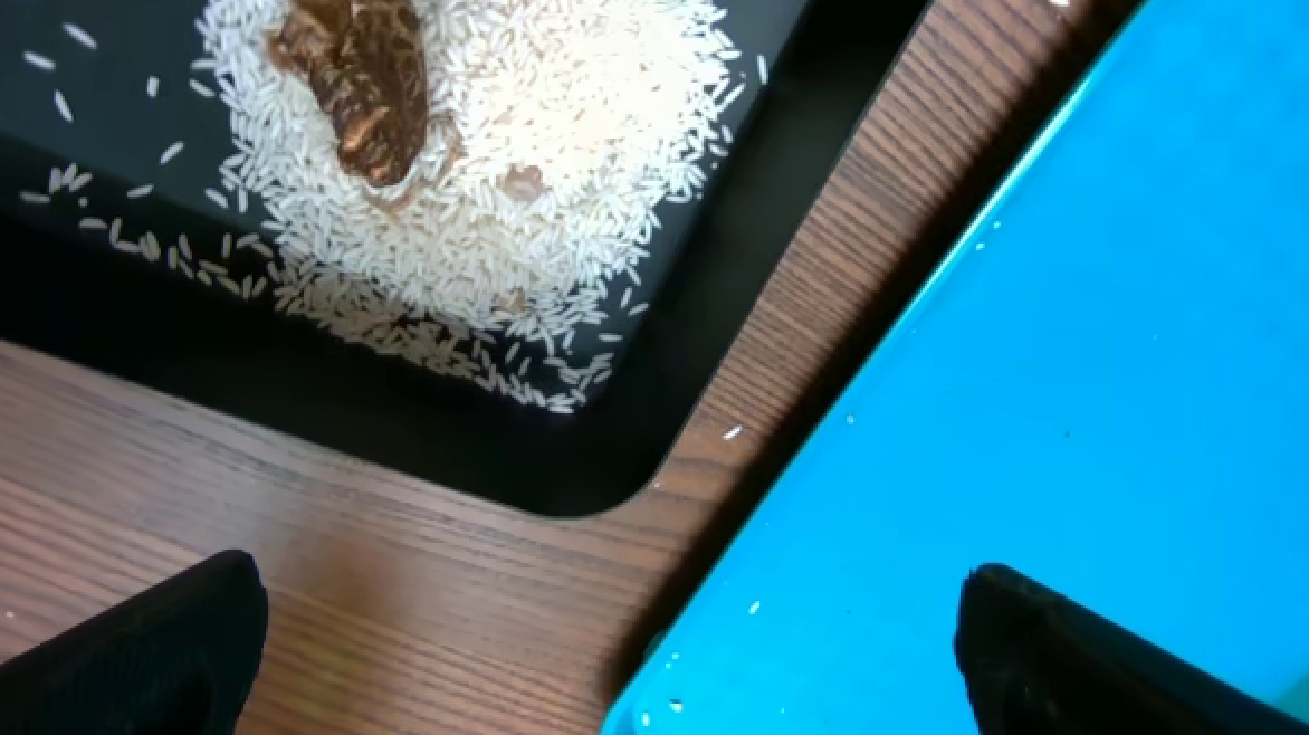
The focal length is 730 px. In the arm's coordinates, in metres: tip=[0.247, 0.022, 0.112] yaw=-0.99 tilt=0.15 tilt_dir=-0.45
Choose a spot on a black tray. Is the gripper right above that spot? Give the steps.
Black tray: pixel (3, 275)
Going straight down, the gripper lands at: (555, 300)
Gap right in the image: about -0.127 m
Gap up in the image: about 0.016 m
Image right, in the arm's axes = (cos(yaw), sin(yaw)) = (cos(-0.99), sin(-0.99)) = (0.549, -0.836)
Image up, in the arm's axes = (-sin(yaw), cos(yaw)) = (0.836, 0.549)
Move = gap right * image right + gap up * image up = -0.127 * (0.549, -0.836) + 0.016 * (0.836, 0.549) = (-0.056, 0.115) m
Target = tip + move = (0.247, 0.022) + (-0.056, 0.115) = (0.191, 0.137) m
Length of the move = sqrt((-0.056)^2 + 0.115^2) = 0.128 m
Lined up (within 0.02 m)? 0.128 >= 0.02, so no
